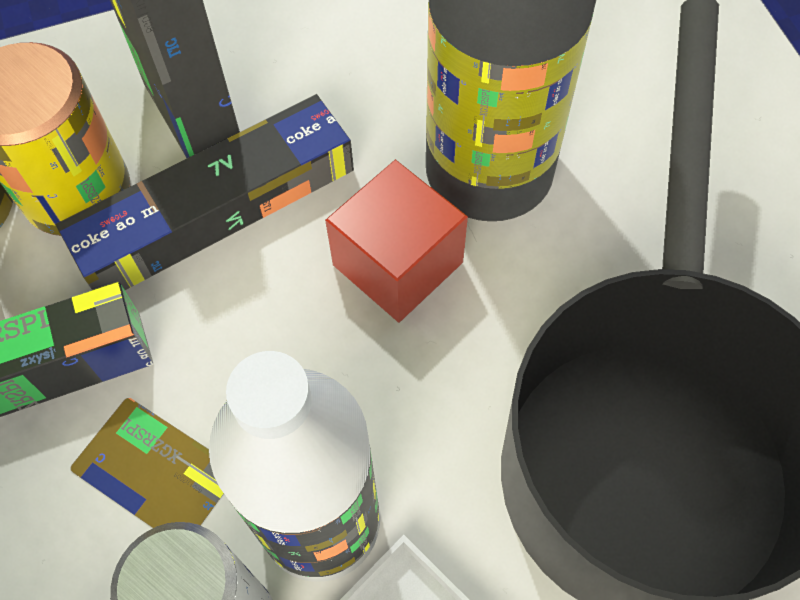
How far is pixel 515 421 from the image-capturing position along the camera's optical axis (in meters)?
0.46

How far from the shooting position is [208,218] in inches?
23.02

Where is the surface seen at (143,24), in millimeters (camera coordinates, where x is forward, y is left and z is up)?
(503, 139, 149)

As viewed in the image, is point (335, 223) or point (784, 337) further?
point (335, 223)

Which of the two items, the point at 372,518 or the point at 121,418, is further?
the point at 121,418

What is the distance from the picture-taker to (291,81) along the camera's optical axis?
67.0cm

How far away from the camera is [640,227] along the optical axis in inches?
24.12

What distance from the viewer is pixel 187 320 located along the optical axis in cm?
58.8

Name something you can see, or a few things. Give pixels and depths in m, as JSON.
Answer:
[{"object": "pot", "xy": [663, 408], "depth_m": 0.553}, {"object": "cube", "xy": [397, 239], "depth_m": 0.543}]

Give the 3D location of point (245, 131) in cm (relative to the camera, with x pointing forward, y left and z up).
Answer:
(60.6, 10.1, 11.0)

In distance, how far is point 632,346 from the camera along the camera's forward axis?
0.57 metres

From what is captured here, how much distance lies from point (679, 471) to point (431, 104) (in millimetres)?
258

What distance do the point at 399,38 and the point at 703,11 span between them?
234 millimetres

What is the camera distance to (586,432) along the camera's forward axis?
548 millimetres

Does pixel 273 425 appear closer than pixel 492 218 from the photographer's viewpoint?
Yes

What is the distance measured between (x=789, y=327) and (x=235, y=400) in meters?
0.30

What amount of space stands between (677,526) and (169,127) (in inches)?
16.55

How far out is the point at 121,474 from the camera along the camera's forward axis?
54.4 cm
